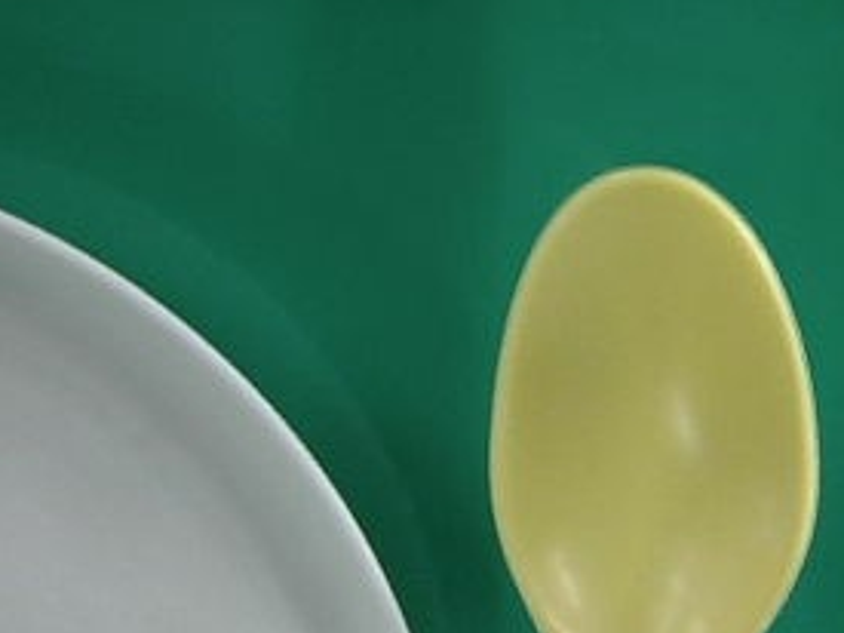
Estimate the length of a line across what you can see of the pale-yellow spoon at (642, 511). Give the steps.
Physical size ≈ 3.4 cm
Edges: (492, 511), (817, 511)
Size in the image = 817 − 492 = 325 px
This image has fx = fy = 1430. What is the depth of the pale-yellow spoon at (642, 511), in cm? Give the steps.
Depth = focal length × physical size / size in the image = 1430 × 3.4 / 325 = 15.0 cm
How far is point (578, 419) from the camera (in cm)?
15.4
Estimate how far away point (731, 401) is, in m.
0.153
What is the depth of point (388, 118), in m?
0.196
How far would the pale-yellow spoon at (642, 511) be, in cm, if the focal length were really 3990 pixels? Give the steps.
Depth = focal length × physical size / size in the image = 3990 × 3.4 / 325 = 41.7 cm
